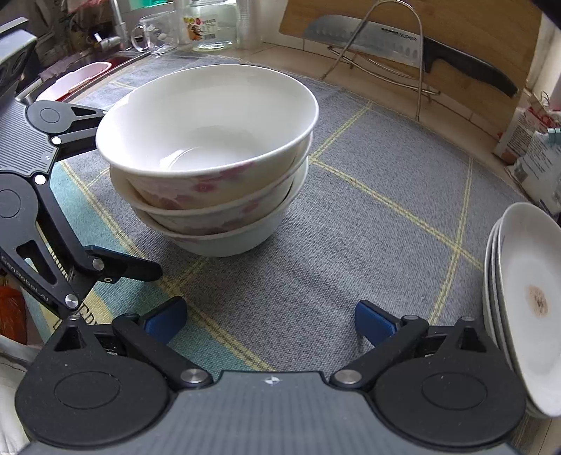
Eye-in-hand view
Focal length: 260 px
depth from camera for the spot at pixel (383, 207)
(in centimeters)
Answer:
Maybe 18.7 cm.
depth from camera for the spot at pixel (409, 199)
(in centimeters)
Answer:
Maybe 19.3 cm.
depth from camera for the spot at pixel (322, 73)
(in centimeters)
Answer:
Maybe 32.8 cm.
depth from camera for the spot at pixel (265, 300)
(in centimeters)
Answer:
Maybe 14.7 cm.
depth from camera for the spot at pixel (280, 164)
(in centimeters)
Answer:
Maybe 9.9 cm.
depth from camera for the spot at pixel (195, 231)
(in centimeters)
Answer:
Maybe 11.7 cm.
